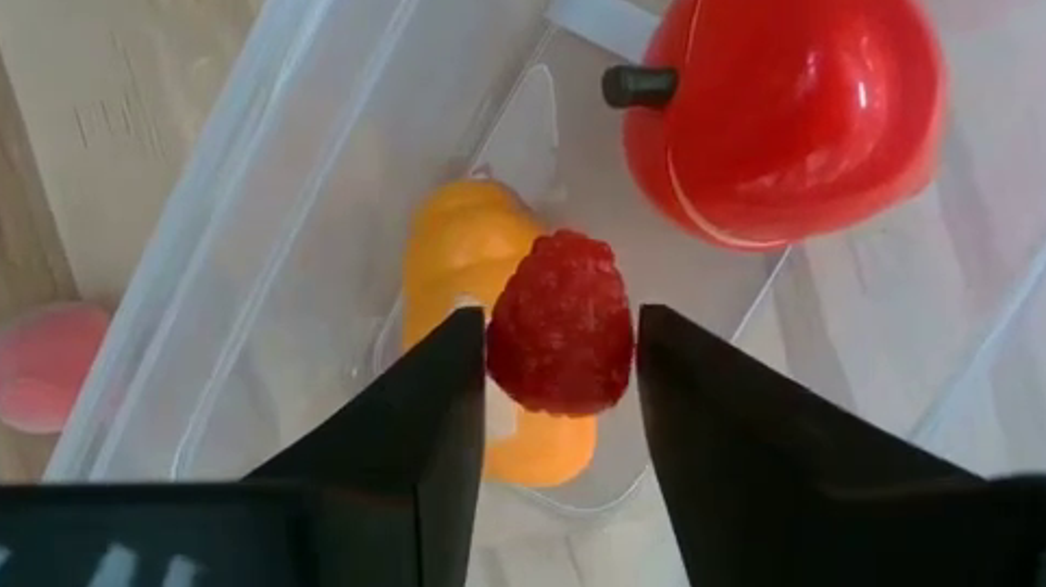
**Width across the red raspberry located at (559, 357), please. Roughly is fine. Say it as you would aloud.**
two centimetres

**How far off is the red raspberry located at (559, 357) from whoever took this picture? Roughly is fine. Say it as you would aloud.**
ten centimetres

